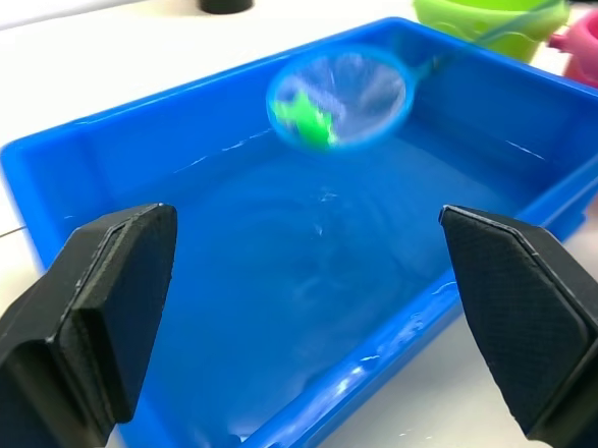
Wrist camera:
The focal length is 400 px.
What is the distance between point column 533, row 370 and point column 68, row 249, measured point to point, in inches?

Looks like 3.2 in.

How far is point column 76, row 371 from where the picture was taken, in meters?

0.057 m from the camera.

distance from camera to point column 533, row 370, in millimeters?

68 mm or so.

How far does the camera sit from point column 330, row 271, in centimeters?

Somewhere near 22.0 cm.

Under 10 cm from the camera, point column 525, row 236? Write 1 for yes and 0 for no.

1

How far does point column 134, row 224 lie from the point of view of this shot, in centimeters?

It's 7.2 cm away.

